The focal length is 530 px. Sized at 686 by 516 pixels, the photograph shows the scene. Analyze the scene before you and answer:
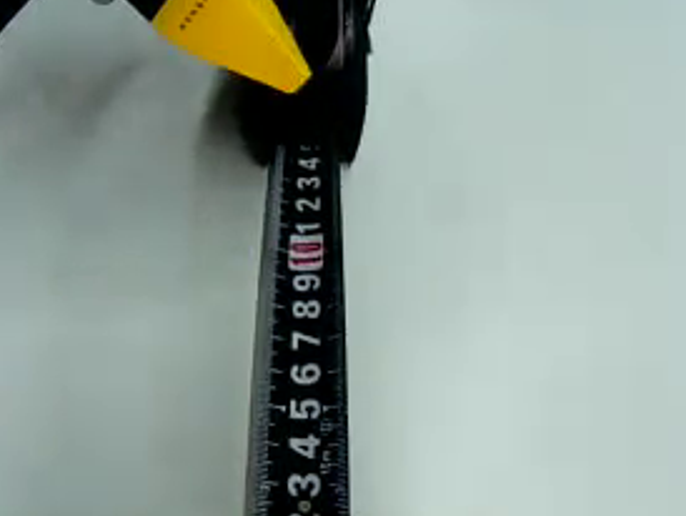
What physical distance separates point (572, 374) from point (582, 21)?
0.242 metres

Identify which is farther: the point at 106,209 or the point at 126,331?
the point at 106,209

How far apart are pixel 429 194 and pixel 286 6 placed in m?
0.084

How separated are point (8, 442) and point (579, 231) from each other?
0.692ft

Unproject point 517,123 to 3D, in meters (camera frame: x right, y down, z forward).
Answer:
(0.077, -0.060, 0.221)

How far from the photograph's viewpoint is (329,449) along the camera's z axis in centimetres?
12.0

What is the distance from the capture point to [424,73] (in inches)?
9.42

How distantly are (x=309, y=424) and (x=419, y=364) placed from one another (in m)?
0.045

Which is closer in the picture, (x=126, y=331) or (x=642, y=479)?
(x=642, y=479)

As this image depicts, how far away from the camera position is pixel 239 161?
20.3cm

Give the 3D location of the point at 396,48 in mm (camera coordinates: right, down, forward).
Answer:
(28, -105, 252)

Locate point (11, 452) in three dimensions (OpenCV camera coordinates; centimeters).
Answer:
(-10.2, 5.8, 13.3)

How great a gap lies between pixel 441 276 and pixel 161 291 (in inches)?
3.63

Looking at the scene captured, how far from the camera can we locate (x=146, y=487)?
0.427ft

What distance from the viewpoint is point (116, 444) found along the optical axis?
0.450ft

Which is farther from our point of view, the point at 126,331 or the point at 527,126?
the point at 527,126

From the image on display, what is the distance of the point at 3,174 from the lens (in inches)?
8.05

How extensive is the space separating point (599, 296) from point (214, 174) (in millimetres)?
148

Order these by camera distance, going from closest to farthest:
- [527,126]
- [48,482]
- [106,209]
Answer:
[48,482] < [106,209] < [527,126]

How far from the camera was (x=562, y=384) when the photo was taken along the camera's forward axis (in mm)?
151

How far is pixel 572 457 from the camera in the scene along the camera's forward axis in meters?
0.138

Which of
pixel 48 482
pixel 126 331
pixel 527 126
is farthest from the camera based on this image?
pixel 527 126

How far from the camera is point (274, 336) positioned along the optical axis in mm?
139
